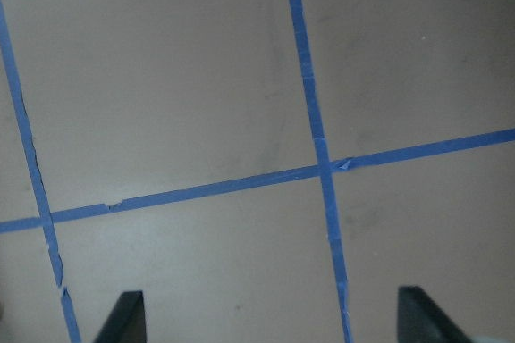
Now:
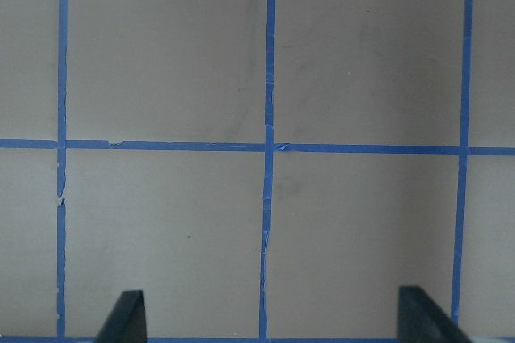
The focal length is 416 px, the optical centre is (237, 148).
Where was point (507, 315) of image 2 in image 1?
out of view
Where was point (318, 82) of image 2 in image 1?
[380, 61]
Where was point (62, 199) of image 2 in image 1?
[63, 289]
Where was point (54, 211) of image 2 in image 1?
[58, 304]
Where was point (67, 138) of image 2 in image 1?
[51, 209]
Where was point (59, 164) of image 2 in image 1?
[49, 246]
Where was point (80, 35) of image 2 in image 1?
[34, 68]
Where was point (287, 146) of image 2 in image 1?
[350, 161]
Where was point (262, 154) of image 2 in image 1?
[317, 179]
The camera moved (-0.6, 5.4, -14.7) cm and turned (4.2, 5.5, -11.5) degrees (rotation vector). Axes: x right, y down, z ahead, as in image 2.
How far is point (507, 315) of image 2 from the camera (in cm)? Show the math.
In image 1: out of view, so can't triangulate
Depth by eye ≈ 51.1 cm
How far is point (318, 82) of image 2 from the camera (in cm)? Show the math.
In image 1: (380, 61)
Lens distortion: small
Without the rotation = (380, 61) rotated by (-4.2, -5.5, 11.5) degrees = (346, 119)
Parallax in y = 119 − 82 = 37 px
Pixels from centre = 119 − 148 = -29 px
Depth = (focal length × move down − pixels from centre × move ahead) / parallax = (416 × 5.4 − (-29) × (-14.7)) / 37 = (2246.4 − 426.3) / 37 = 1820.1 / 37 = 49.2 cm
